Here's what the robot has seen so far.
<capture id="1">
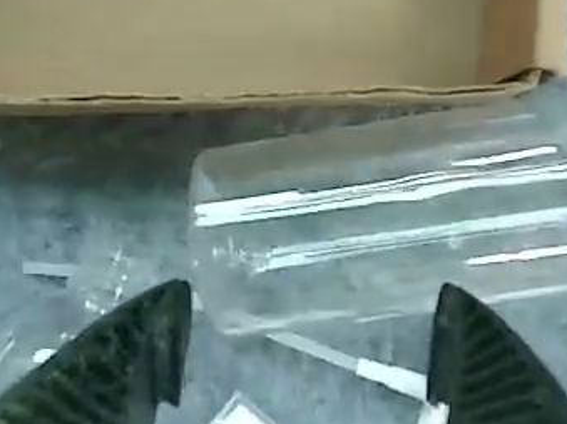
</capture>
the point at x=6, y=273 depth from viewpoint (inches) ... 7.9
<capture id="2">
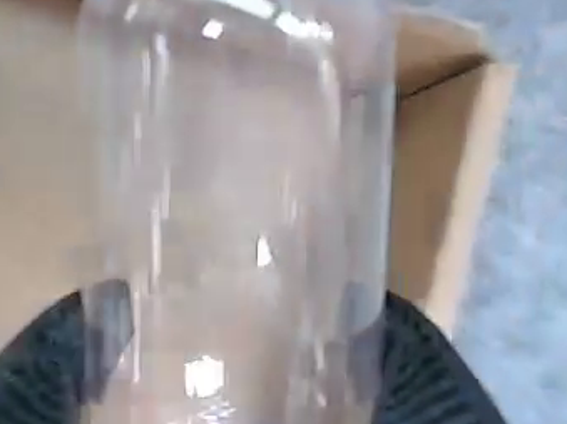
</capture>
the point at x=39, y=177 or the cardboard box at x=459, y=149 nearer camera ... cardboard box at x=459, y=149
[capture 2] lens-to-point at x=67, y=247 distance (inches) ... 6.7
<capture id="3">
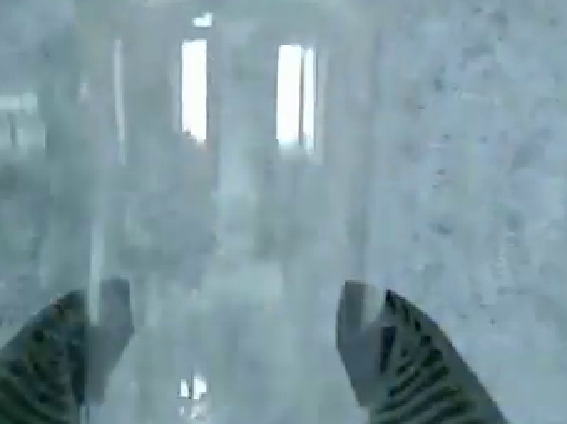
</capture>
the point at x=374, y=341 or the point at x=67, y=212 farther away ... point at x=67, y=212
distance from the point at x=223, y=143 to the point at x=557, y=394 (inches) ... 5.0
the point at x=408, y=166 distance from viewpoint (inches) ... 8.5
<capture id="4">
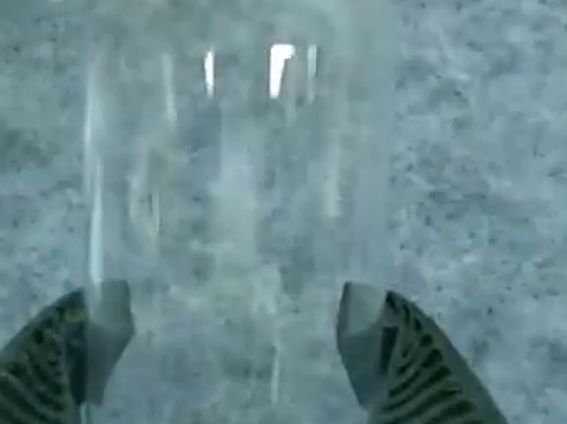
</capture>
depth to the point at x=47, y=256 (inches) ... 5.5
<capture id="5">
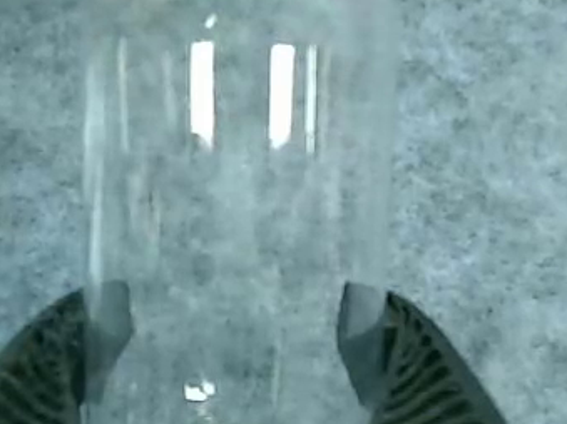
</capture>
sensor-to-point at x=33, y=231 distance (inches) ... 5.5
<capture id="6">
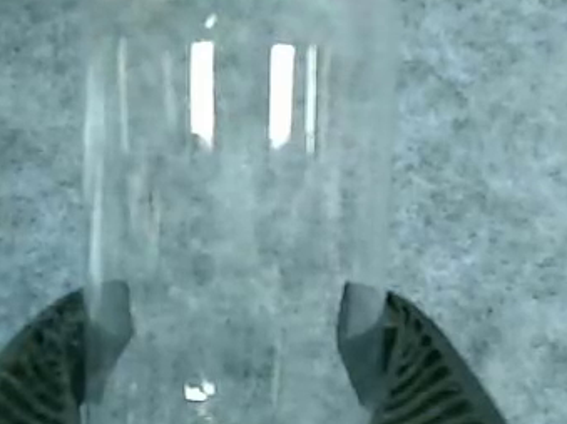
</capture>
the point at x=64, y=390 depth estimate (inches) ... 4.4
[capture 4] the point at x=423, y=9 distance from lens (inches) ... 6.1
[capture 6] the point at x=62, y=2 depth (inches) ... 5.8
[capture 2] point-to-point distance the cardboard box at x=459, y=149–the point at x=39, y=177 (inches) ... 3.7
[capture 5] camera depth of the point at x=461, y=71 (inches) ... 6.0
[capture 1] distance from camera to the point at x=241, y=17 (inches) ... 7.4
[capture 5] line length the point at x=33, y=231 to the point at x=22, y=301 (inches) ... 0.5
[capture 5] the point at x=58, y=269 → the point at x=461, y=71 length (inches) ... 3.5
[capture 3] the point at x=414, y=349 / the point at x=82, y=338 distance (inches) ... 2.1
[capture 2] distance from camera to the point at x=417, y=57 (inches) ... 5.9
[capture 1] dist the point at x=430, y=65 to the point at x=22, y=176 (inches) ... 4.3
